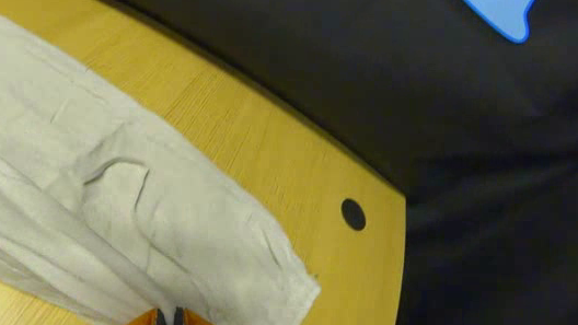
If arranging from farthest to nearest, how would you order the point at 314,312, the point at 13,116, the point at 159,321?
1. the point at 314,312
2. the point at 13,116
3. the point at 159,321

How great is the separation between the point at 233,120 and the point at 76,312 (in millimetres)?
309

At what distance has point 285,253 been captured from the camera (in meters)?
0.359

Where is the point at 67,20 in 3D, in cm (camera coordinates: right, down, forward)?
(-27.3, -22.2, 35.7)

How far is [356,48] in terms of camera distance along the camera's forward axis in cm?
40.3

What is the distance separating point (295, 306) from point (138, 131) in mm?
261

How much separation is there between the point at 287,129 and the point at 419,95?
0.193 meters

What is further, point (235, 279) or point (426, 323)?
point (426, 323)

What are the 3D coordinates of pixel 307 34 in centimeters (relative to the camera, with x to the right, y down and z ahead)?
(3.2, -17.4, 40.4)

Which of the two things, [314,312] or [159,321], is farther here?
[314,312]

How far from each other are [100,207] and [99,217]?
0.035 ft

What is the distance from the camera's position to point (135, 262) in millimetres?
263

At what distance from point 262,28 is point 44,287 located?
0.395 m

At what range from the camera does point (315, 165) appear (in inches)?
19.07

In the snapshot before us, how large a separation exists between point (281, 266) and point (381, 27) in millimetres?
315

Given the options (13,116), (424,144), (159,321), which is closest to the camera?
(159,321)

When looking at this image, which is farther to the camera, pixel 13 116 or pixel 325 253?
pixel 325 253

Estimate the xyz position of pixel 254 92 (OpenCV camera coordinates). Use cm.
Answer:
(-4.6, -11.4, 49.6)

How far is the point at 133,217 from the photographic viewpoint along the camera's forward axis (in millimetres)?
284

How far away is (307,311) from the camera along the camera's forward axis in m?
0.334

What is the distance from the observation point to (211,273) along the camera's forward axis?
300 millimetres

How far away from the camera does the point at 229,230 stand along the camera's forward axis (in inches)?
13.30

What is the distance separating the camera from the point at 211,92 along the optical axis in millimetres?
439
